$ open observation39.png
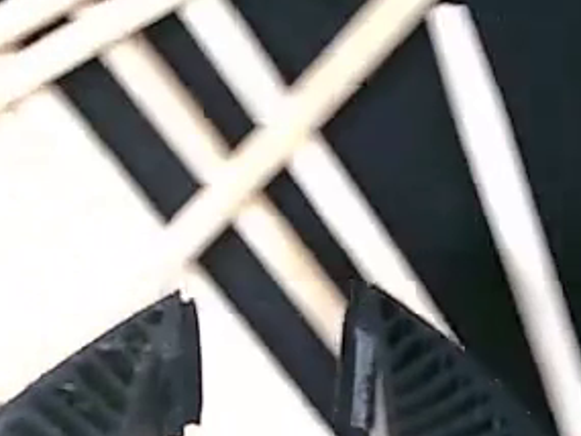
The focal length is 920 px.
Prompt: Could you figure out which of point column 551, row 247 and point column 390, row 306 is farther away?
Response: point column 551, row 247

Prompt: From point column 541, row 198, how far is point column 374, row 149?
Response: about 2.9cm

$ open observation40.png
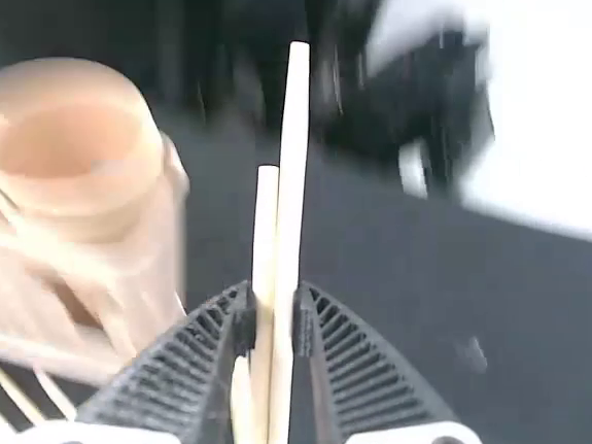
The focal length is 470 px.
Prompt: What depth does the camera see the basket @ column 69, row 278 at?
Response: about 24.6cm

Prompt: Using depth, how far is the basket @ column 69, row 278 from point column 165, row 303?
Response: about 6.8cm

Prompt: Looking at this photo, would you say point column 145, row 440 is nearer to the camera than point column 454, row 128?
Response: yep

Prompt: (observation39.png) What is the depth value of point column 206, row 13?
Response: about 14.7cm

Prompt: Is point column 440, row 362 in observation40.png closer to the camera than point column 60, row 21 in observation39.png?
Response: nope

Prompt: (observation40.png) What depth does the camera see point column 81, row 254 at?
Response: about 22.2cm

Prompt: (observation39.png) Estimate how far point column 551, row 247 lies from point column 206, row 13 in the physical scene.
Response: about 6.8cm

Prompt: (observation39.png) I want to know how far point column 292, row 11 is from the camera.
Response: about 15.0cm

